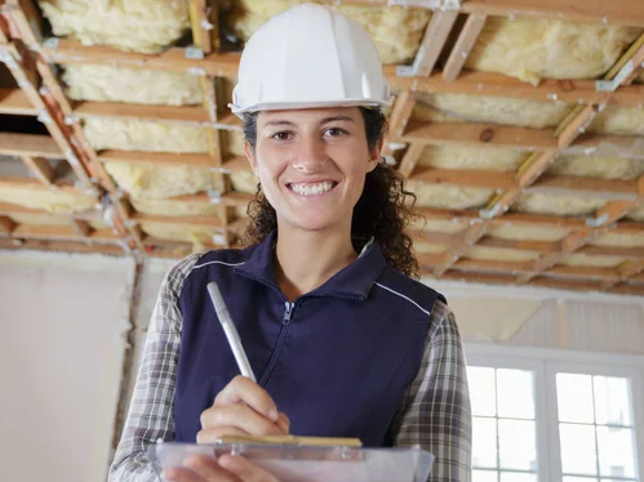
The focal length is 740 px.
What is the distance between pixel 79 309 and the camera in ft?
18.9

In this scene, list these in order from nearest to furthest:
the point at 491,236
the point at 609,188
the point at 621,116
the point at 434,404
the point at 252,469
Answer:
1. the point at 252,469
2. the point at 434,404
3. the point at 621,116
4. the point at 609,188
5. the point at 491,236

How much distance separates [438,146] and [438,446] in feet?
9.84

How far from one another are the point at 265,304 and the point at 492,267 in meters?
4.77

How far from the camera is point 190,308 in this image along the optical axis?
1.14m

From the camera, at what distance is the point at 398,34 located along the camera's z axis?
9.37 feet

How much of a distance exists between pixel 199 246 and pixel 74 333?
3.86 ft

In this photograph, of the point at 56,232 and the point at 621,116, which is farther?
the point at 56,232

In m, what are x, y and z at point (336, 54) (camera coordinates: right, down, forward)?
(0.02, -0.27, 1.07)

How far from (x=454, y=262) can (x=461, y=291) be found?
20.3 inches

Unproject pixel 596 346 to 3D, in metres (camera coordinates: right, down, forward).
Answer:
(2.17, 0.83, 5.88)

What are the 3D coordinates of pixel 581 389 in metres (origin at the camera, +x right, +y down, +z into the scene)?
(2.02, 1.16, 5.81)

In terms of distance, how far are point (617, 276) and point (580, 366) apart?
2.50 ft

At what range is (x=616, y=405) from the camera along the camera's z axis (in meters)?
5.80

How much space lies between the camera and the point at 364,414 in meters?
1.04

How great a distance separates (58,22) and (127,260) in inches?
128

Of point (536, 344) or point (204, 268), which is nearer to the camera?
point (204, 268)

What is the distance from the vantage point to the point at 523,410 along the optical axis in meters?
5.73

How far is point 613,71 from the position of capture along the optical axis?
10.1 ft

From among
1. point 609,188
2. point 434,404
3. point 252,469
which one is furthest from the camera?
point 609,188

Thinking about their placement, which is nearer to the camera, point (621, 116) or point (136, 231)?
point (621, 116)

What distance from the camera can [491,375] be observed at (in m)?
5.79

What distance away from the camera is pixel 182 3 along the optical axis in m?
2.77
